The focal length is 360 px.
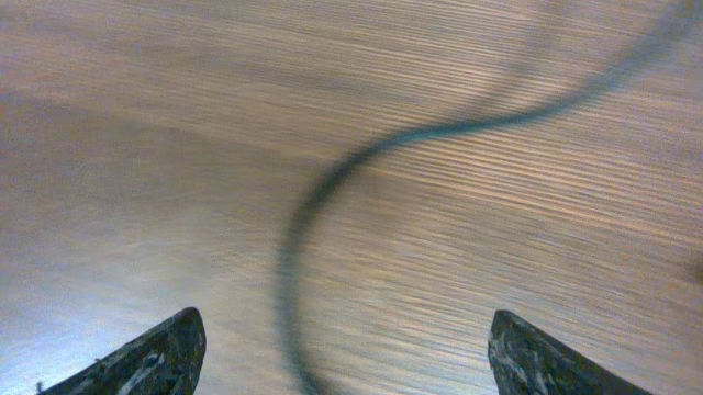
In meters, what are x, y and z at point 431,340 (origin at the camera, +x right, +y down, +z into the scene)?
(0.037, 0.064, 0.157)

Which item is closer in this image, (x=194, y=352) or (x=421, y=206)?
(x=194, y=352)

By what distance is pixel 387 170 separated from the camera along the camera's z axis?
0.553 ft

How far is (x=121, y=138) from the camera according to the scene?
0.184m

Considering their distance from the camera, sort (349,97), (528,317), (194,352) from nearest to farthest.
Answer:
1. (194,352)
2. (528,317)
3. (349,97)

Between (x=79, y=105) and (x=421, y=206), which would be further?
(x=79, y=105)

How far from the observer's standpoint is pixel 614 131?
16.1 centimetres

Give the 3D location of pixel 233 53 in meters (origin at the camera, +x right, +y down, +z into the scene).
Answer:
(-0.060, -0.074, 0.184)

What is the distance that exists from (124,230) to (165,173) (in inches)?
1.38

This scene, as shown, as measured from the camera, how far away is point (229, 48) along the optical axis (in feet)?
0.606

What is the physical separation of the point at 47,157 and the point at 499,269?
235mm

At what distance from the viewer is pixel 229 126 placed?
179 mm

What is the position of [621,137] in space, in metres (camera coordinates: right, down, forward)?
(0.124, -0.027, 0.160)

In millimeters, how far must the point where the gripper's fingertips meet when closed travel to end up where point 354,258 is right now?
71

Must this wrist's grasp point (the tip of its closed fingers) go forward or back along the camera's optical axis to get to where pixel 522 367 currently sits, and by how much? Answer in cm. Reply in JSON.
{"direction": "back", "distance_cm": 1.8}

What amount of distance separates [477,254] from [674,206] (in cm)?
8.8

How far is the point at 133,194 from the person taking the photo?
0.590 ft

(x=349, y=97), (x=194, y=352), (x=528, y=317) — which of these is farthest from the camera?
(x=349, y=97)

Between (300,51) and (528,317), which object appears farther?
(300,51)

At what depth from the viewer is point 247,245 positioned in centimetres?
17.1

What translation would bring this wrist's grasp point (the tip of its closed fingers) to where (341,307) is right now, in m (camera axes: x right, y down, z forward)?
(-0.003, 0.016, 0.068)

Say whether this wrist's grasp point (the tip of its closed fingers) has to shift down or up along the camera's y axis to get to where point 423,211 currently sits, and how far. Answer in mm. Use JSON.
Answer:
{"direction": "up", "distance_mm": 28}

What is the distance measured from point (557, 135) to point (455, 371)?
116mm

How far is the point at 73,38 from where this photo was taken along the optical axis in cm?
19.5

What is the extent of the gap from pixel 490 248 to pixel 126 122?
0.630 feet

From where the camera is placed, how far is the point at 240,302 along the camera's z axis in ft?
0.550

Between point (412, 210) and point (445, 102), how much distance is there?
0.054 meters
